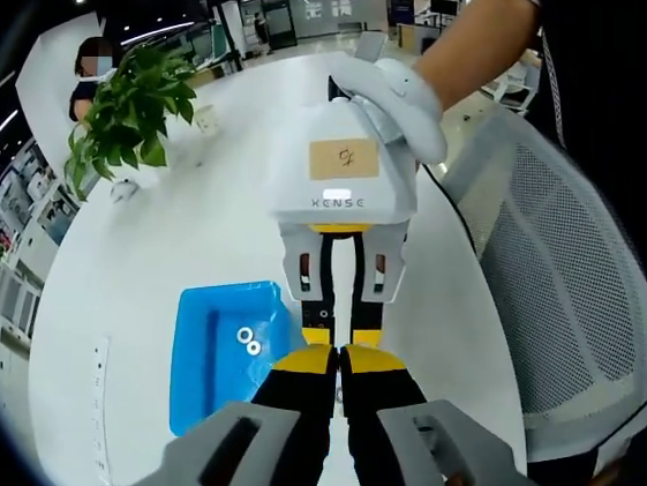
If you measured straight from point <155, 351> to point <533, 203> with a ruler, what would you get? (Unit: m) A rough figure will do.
0.54
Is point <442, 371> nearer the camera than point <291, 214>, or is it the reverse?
point <291, 214>
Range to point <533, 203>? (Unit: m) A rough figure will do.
0.22
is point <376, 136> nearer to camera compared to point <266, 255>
yes
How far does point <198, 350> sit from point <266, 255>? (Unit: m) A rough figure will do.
0.15
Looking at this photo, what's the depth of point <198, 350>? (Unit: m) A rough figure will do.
0.24
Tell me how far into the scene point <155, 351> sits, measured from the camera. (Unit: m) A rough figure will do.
0.25
